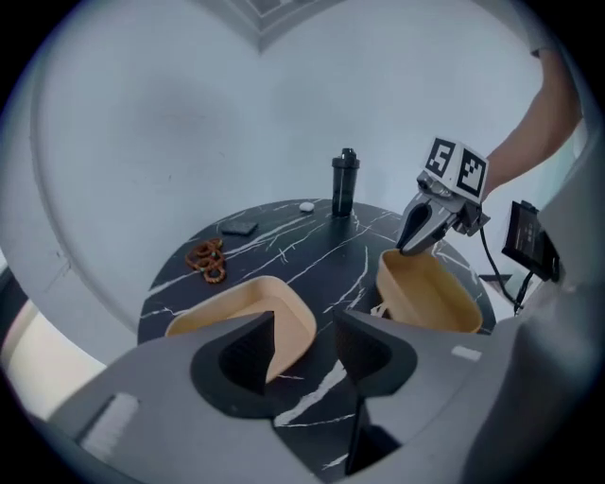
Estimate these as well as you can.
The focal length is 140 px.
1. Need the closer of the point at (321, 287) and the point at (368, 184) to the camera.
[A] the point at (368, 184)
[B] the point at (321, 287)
[B]
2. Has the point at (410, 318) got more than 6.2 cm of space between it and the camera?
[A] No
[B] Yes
[B]
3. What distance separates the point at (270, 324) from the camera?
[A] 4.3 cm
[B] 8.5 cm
[B]
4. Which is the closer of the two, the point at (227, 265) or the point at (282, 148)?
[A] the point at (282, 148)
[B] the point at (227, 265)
[B]
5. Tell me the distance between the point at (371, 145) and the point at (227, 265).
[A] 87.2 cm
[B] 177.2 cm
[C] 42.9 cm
[A]
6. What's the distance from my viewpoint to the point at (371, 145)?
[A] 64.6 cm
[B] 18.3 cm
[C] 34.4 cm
[A]
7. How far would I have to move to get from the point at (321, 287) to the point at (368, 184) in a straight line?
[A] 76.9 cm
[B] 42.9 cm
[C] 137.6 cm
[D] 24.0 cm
[A]
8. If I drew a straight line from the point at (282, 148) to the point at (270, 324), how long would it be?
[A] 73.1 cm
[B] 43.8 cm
[A]
